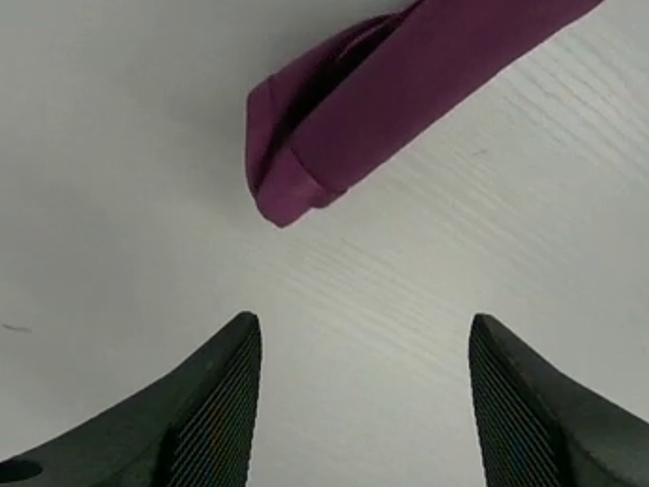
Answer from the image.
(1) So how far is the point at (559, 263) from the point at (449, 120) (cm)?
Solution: About 7.6 cm apart.
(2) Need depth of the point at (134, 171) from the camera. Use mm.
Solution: The depth is 293 mm.
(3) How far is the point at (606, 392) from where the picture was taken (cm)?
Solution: The camera is 31.7 cm from the point at (606, 392).
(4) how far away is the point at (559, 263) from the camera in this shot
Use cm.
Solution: Approximately 29.8 cm.
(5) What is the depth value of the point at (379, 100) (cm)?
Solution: Close to 25.9 cm.
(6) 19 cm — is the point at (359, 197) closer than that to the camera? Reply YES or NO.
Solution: NO
